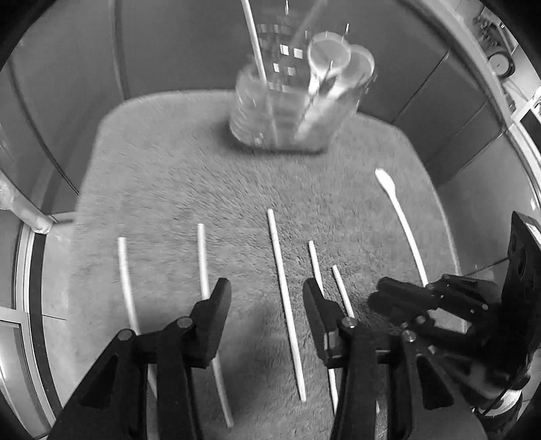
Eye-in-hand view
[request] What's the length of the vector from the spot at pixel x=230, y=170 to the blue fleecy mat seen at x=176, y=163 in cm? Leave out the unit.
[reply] 6.2
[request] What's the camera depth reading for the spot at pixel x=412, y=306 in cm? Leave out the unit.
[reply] 11.7
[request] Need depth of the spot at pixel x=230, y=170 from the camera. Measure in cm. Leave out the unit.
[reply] 21.8
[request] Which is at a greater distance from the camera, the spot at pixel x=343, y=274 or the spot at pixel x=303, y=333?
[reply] spot at pixel x=343, y=274
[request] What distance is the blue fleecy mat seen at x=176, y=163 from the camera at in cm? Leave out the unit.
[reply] 20.7
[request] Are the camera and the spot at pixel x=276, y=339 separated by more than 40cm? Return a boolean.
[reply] False
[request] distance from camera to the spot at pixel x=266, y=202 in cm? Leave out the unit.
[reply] 21.2
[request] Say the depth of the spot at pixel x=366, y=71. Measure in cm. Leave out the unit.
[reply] 15.6
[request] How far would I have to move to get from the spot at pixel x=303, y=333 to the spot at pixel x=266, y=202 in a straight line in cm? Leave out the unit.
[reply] 13.3
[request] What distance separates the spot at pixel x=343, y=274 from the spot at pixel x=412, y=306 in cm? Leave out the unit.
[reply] 9.0
